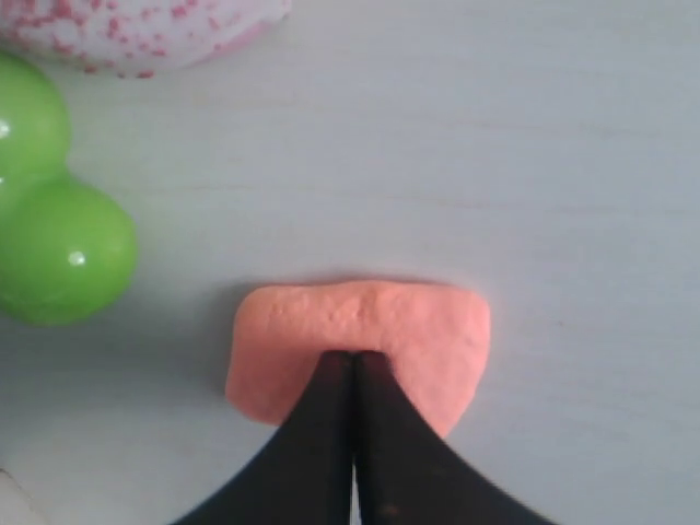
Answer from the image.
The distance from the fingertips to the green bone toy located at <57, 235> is 0.07 metres.
